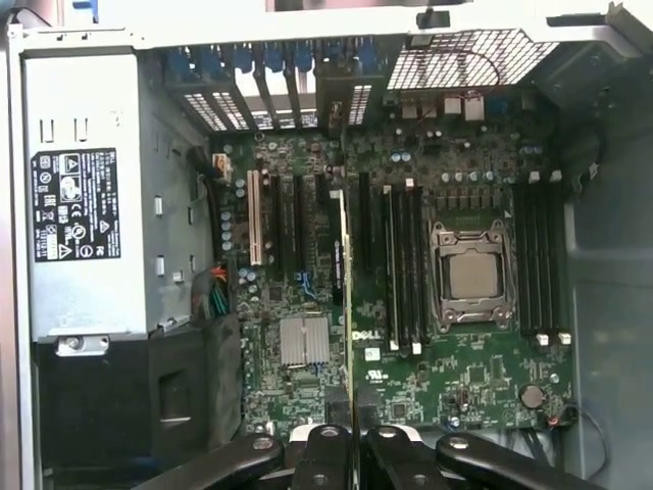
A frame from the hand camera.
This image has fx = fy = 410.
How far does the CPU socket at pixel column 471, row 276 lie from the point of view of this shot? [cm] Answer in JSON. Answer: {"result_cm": 37.1}
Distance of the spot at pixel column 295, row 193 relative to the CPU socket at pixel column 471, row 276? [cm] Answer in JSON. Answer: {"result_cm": 17.9}
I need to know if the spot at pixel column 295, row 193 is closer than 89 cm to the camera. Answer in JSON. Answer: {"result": true}
